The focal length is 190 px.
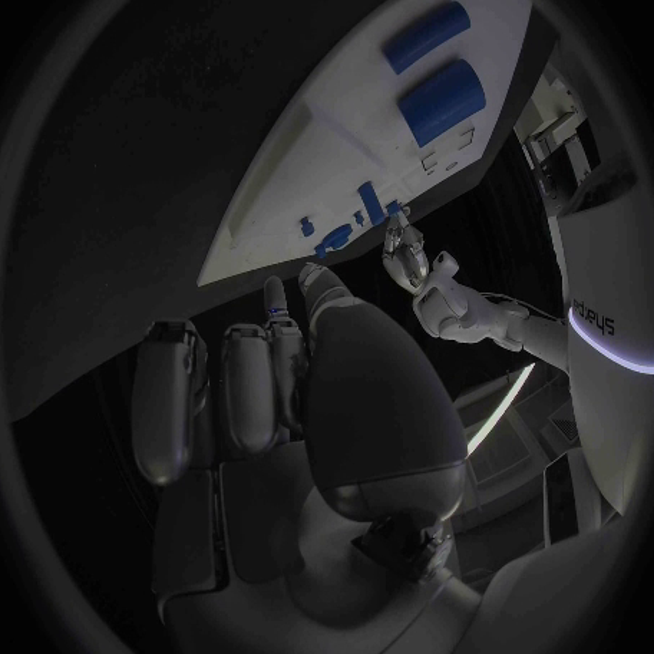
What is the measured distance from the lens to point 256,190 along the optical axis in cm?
11.8

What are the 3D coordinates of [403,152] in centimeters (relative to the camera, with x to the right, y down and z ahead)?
(8.9, -15.9, 17.7)

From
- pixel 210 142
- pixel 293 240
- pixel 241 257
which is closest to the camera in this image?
pixel 210 142

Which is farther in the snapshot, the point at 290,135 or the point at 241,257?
the point at 241,257

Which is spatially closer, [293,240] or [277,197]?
[277,197]

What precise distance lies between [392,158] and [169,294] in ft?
0.990

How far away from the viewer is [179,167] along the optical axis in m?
0.077

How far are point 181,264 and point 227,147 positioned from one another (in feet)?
0.406

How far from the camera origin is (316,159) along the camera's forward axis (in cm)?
11.5

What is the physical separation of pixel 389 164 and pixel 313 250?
21.7cm

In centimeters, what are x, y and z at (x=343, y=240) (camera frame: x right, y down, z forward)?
(3.2, -13.3, 35.3)

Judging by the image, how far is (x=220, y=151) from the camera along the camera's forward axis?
0.088 metres

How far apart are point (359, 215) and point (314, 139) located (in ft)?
0.714

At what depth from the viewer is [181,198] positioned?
0.321 ft

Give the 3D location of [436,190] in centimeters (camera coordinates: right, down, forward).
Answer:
(27.2, -26.8, 38.5)

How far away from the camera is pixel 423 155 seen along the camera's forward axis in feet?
0.520

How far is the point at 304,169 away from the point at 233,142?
5.2 cm

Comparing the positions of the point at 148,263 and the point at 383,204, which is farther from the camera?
the point at 383,204

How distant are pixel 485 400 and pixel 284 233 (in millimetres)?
2466

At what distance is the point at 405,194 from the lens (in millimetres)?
306

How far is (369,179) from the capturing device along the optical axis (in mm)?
180

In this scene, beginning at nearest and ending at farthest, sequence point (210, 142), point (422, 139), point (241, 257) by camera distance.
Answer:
point (210, 142), point (422, 139), point (241, 257)

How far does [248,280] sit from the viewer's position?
0.344 metres
